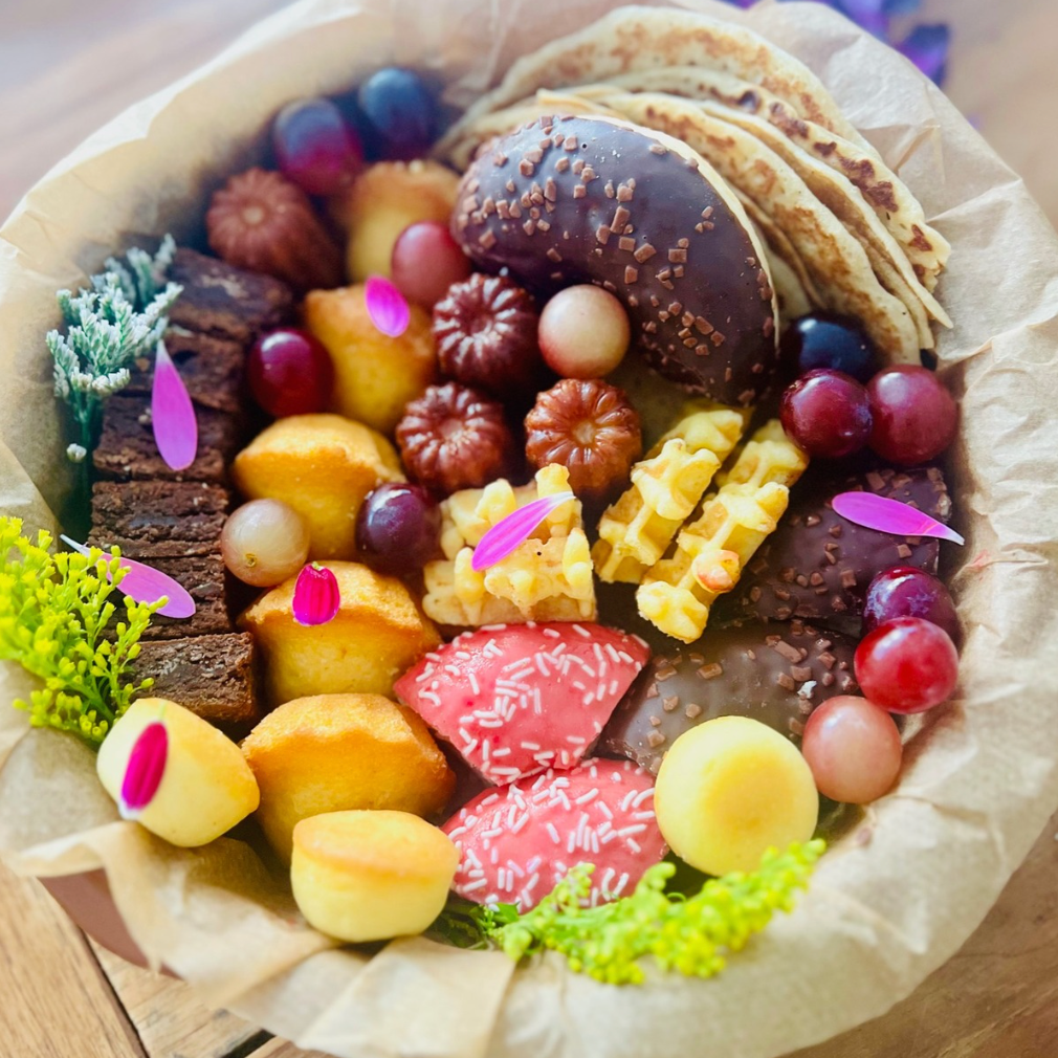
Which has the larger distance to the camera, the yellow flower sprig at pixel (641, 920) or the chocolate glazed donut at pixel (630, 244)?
The chocolate glazed donut
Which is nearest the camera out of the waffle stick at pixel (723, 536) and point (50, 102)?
The waffle stick at pixel (723, 536)
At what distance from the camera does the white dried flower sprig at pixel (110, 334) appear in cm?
Approximately 36.5 cm
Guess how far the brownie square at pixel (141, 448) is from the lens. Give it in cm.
Approximately 37.3 cm
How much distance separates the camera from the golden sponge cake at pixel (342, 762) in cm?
Approximately 34.9 cm
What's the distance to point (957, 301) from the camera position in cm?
Approximately 36.5 cm
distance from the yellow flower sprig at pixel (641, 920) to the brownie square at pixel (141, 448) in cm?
Approximately 16.9 cm
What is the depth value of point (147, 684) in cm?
Approximately 34.0 cm
